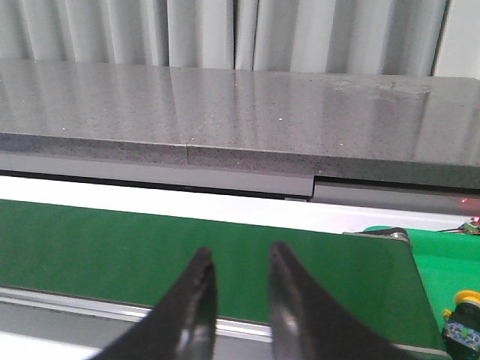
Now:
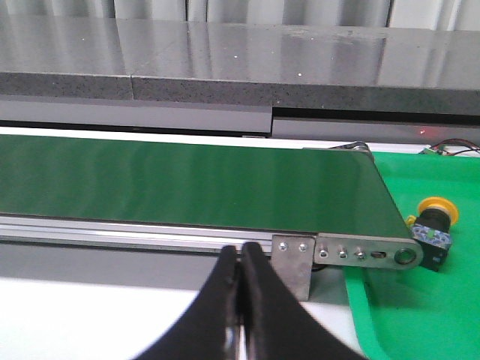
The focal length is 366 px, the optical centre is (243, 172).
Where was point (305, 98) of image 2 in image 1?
[346, 169]
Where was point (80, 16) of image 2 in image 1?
[138, 64]
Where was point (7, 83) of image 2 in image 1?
[79, 147]
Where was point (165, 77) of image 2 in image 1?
[216, 147]
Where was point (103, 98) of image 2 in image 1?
[161, 162]
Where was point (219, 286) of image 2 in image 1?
on the gripper
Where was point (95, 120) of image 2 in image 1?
[152, 179]
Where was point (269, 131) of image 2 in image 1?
[311, 195]
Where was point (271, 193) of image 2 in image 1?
hidden
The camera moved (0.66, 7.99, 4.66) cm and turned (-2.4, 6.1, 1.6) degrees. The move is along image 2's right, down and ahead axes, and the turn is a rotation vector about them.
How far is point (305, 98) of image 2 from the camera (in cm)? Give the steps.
In image 1: (346, 169)
Lens distortion: small
Corrected for the turn = (346, 169) rotated by (2.4, -6.1, -1.6) degrees = (305, 152)
Shift in y = 152 − 98 = 54 px
Pixels from centre = 152 − 172 = -20 px
Depth = (focal length × move down − pixels from centre × move ahead) ÷ shift = (366 × 7.99 − (-20) × 4.66) ÷ 54 = (2924.34 − (-93.2)) ÷ 54 = 3017.54 ÷ 54 = 55.9 cm
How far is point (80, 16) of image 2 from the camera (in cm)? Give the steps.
In image 1: (138, 64)
Lens distortion: small
Corrected for the turn = (138, 64) rotated by (2.4, -6.1, -1.6) degrees = (89, 46)
Shift in y = 46 − 16 = 30 px
Pixels from centre = 46 − 172 = -126 px
Depth = (focal length × move down − pixels from centre × move ahead) ÷ shift = (366 × 7.99 − (-126) × 4.66) ÷ 30 = (2924.34 − (-587.16)) ÷ 30 = 3511.5 ÷ 30 = 117.0 cm
